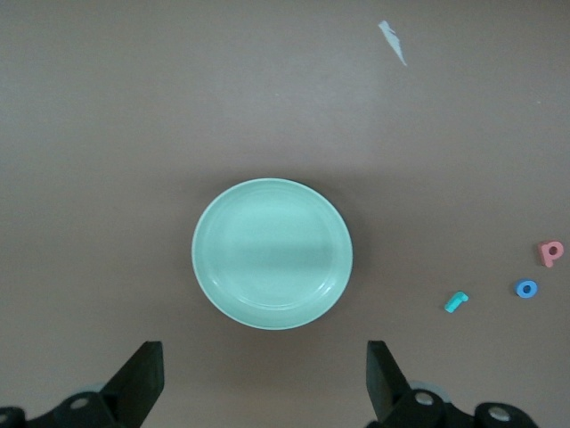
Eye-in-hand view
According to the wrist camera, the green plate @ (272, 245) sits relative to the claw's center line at 0.2 centimetres up.
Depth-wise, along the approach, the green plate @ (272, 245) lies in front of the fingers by 28.1 centimetres.
